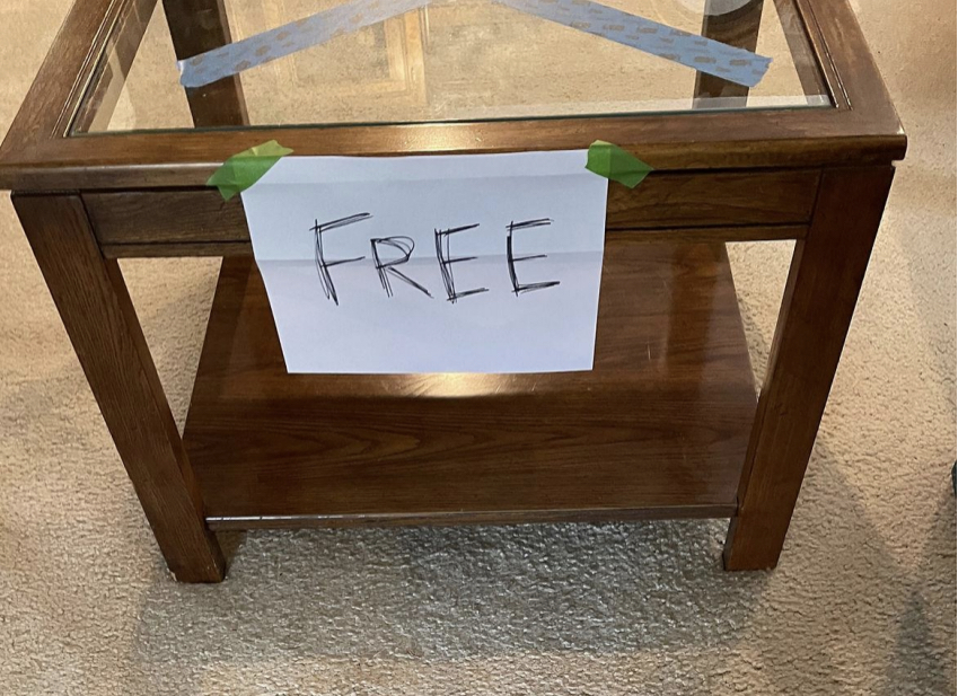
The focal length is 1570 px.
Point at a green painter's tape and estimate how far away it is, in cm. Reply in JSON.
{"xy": [246, 168], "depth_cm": 120.6}
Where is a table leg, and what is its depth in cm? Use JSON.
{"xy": [806, 359], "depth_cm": 133.6}
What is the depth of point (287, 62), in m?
1.340
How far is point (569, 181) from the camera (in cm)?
121.5
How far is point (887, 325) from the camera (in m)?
1.839
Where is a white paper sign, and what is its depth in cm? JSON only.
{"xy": [431, 262], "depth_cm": 127.6}
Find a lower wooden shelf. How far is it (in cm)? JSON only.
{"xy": [488, 422], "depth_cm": 159.2}
